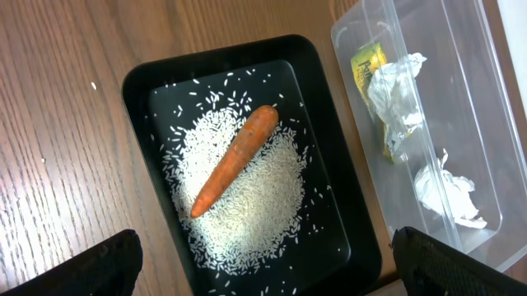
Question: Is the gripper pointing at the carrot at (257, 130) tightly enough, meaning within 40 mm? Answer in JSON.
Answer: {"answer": true}

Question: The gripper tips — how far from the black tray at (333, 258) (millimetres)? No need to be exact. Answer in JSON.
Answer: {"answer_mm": 245}

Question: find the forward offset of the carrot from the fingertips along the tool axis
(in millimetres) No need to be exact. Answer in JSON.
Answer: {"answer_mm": 168}

